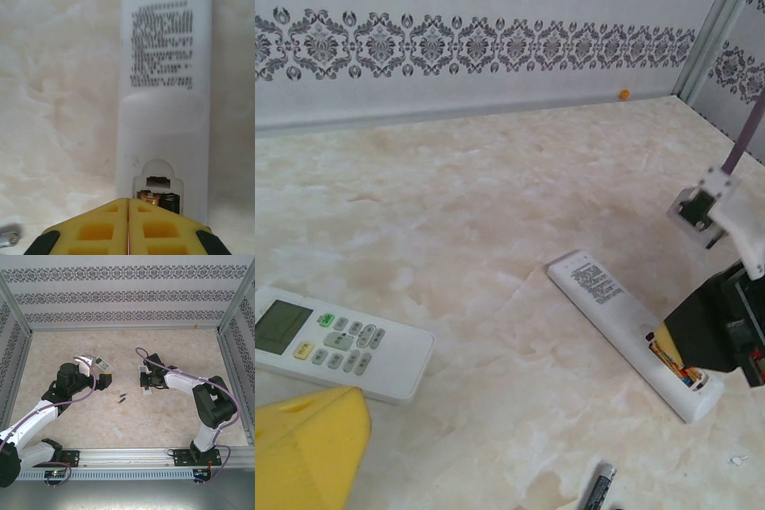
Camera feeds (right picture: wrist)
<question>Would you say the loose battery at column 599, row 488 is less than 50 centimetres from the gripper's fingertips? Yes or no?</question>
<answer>Yes</answer>
